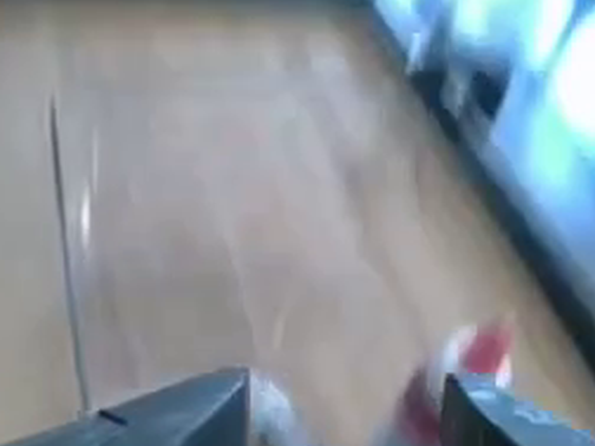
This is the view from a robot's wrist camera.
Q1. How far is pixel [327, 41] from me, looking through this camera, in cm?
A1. around 62.1 cm

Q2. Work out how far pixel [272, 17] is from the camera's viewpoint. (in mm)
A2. around 626 mm

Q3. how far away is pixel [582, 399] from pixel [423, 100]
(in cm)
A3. around 25.9 cm

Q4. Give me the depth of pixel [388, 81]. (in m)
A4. around 0.602 m

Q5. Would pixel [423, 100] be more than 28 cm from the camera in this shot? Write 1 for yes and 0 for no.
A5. 1

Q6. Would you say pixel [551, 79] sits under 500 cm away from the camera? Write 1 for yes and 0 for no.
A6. 1

